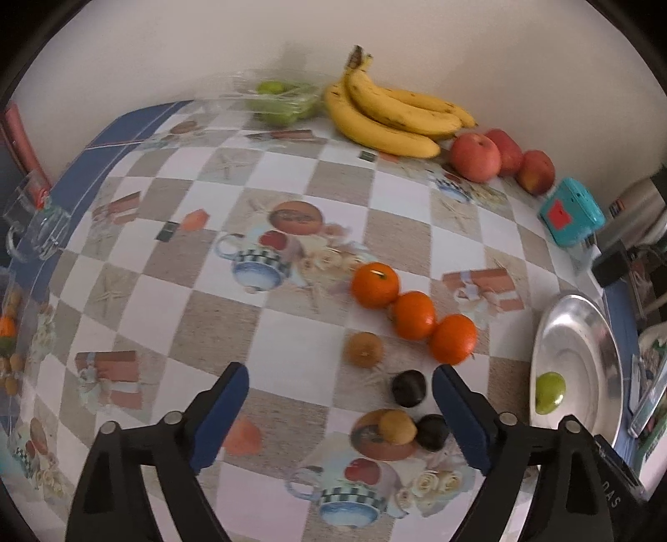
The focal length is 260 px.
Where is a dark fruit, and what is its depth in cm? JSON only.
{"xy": [408, 386], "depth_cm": 16.2}
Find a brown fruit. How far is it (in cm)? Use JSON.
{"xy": [364, 350], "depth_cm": 16.7}
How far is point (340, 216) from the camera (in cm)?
23.7
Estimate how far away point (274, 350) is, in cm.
18.1
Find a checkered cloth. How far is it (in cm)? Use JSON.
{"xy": [170, 302], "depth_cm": 18.5}
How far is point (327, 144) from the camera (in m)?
0.286
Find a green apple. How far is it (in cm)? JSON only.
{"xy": [550, 385], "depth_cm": 15.5}
